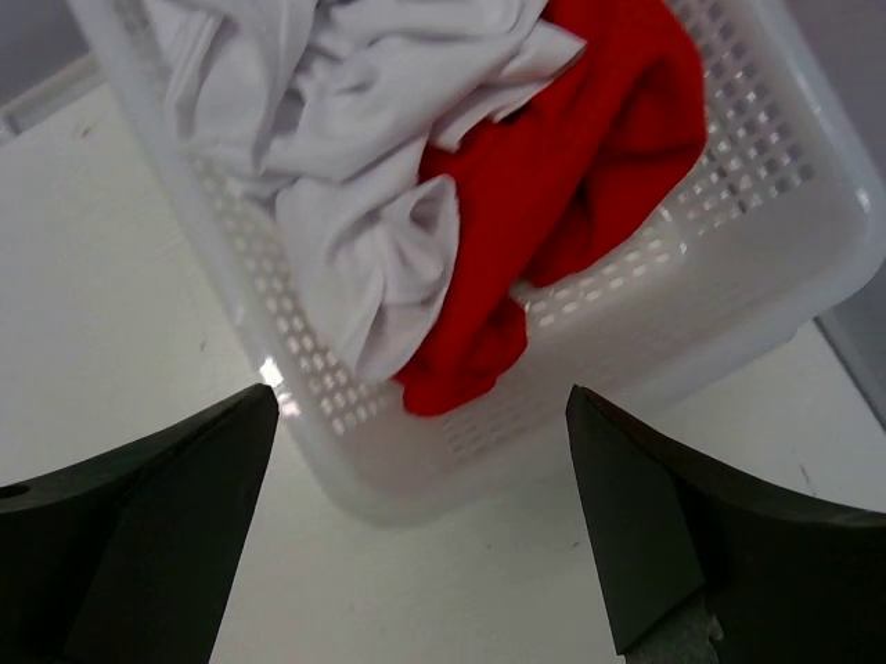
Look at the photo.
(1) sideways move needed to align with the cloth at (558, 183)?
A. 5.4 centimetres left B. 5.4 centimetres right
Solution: B
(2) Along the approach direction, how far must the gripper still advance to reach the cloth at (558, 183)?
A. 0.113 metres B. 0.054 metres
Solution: A
